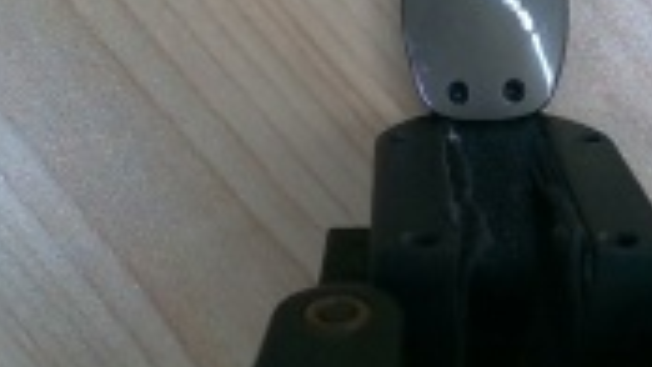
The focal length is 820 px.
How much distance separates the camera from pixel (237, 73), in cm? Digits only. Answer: 11.2
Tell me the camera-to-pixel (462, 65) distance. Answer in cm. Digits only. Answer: 8.3
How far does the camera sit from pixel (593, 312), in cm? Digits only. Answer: 7.1
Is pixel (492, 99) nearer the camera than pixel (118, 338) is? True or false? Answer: True
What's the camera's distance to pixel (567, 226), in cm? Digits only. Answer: 7.5
